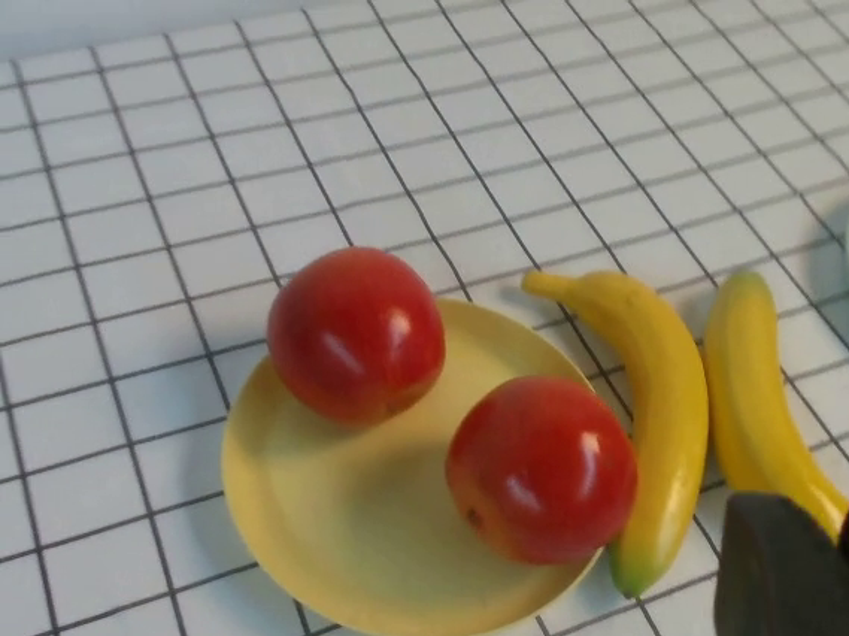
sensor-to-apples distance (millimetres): 390
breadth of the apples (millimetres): 80
